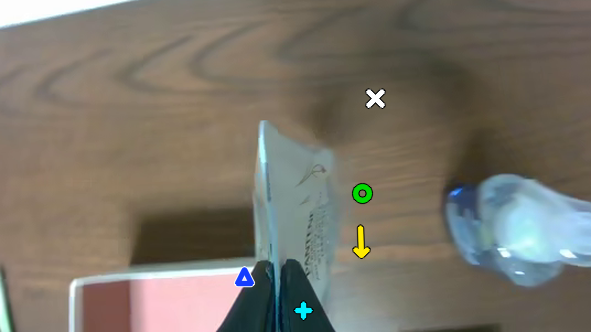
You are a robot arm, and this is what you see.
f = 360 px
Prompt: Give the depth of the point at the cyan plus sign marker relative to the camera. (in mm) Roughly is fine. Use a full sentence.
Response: From the lens, the point at the cyan plus sign marker is about 66 mm away.

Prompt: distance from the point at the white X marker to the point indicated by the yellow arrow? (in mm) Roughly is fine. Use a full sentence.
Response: The distance separating the point at the white X marker and the point indicated by the yellow arrow is roughly 166 mm.

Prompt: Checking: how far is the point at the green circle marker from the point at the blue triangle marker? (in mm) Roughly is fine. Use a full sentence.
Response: A straight line from the point at the green circle marker to the point at the blue triangle marker would be 151 mm long.

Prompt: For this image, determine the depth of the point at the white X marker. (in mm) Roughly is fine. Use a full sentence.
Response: From the viewpoint of this photo, the point at the white X marker is 391 mm away.

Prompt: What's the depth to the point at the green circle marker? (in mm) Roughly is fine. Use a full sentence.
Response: The point at the green circle marker appears at a camera distance of 379 mm.

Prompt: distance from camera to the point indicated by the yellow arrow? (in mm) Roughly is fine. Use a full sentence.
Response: The estimated depth of the point indicated by the yellow arrow from the camera is 370 mm.

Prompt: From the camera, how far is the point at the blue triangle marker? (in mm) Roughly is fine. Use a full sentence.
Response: Seen from the camera, the point at the blue triangle marker lies at a depth of 375 mm.

